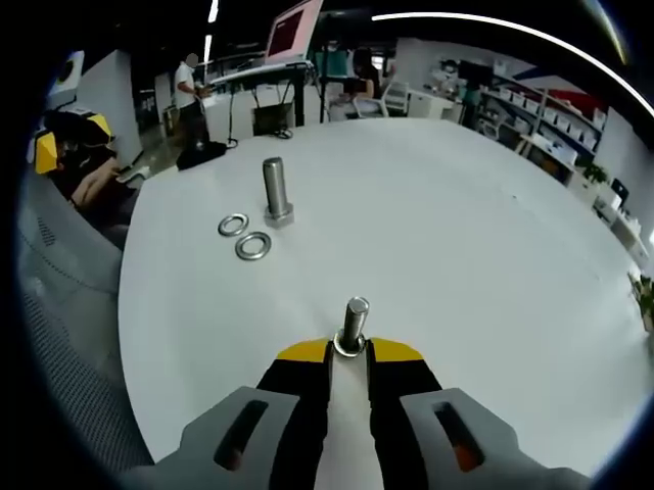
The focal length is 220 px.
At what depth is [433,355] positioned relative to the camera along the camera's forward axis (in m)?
0.128

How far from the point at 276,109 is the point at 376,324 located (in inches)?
86.20

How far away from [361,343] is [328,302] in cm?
4.6

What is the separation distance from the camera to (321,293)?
16.2cm

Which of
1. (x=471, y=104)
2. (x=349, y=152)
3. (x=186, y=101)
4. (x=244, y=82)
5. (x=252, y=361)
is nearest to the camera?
(x=252, y=361)

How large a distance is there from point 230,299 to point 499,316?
228mm

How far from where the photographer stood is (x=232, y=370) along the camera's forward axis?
4.44 inches

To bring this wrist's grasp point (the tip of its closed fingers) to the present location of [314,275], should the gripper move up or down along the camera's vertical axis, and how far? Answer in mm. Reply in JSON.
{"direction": "up", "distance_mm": 30}

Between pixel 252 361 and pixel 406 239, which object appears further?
pixel 406 239

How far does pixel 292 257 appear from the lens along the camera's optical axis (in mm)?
186

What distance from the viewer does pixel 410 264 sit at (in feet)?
0.614

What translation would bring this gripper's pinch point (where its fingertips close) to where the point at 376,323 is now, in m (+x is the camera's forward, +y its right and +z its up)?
(0.019, 0.013, -0.001)

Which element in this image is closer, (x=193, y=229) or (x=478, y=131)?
(x=193, y=229)

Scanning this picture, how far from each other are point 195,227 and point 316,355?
0.699 feet

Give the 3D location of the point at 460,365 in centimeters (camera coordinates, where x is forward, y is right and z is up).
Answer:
(12.0, 8.4, -8.7)

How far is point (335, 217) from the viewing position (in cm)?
22.9

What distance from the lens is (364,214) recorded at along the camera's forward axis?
0.770ft

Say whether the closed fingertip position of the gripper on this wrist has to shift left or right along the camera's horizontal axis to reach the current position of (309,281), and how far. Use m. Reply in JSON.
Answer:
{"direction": "left", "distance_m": 0.038}

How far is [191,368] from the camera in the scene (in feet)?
0.350

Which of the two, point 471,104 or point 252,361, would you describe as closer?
point 252,361

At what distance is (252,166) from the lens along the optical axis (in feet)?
1.043

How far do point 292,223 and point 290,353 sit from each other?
15.4 cm

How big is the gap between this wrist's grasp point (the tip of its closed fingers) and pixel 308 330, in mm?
38

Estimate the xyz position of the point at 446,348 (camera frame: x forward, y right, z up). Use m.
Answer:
(0.131, 0.075, -0.076)

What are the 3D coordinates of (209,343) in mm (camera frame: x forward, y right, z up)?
(123, -96, -72)

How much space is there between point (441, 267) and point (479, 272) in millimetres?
45

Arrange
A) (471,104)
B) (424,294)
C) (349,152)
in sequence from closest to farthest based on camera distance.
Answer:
1. (424,294)
2. (349,152)
3. (471,104)
